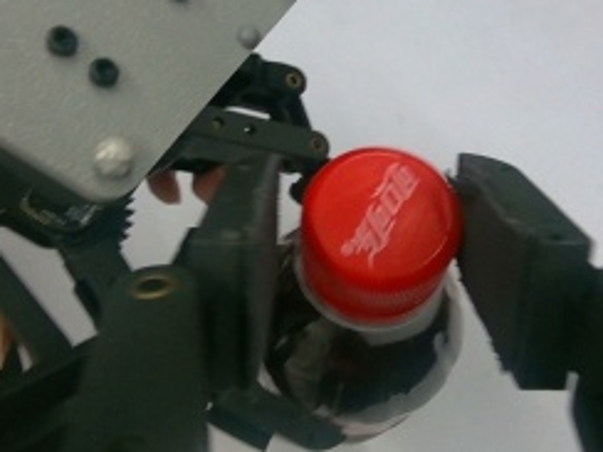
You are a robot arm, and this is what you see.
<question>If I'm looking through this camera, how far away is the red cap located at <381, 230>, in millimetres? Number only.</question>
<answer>101</answer>
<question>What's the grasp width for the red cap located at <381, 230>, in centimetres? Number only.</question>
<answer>3.1</answer>
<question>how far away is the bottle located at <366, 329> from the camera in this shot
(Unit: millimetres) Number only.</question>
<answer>115</answer>
